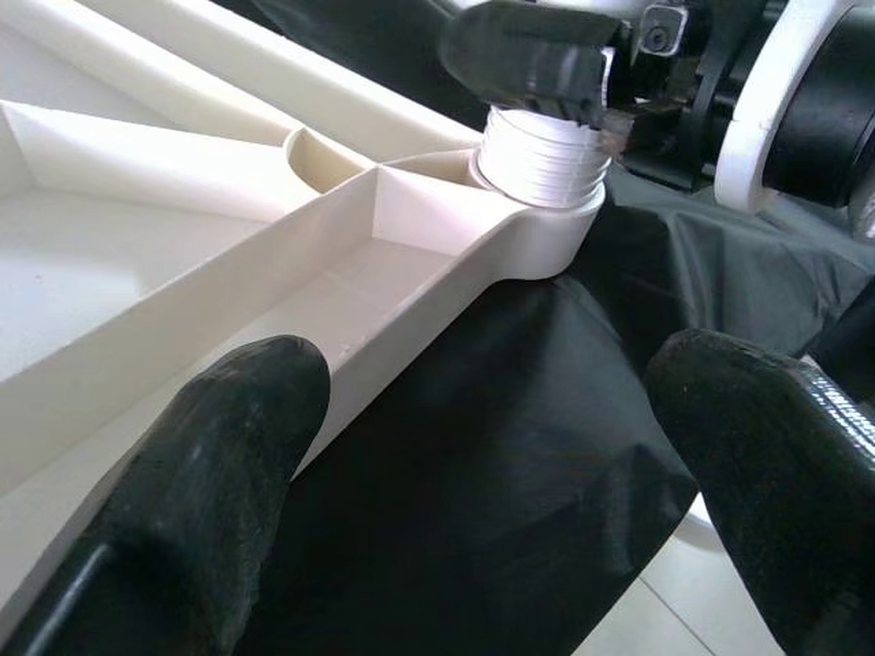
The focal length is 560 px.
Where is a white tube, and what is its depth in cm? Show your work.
Position in the image: (548, 163)
Edges: (483, 143), (603, 178)
Apparent span = √((603 − 483)² + (178 − 143)²) = 125 px
Real span ≈ 4.3 cm
Distance = focal length × real span ÷ apparent span = 560 × 4.3 ÷ 125 = 19.3 cm
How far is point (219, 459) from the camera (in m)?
0.064
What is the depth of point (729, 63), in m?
0.128
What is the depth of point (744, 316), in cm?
21.5
